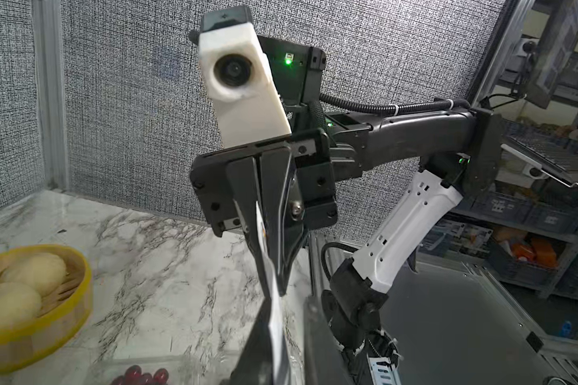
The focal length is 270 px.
How much reach is still needed along the approach axis to get level with the yellow bamboo steamer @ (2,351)? A rough figure will do.
Answer:
That'd be 127 millimeters.
Where is the yellow bamboo steamer left-right relative to the gripper fingers, and how far? A rough figure will do.
Answer:
Probably 343 millimeters left.
Gripper vs the yellow bamboo steamer in the camera picture: move up or move down to point straight at it?
Answer:
Go down.
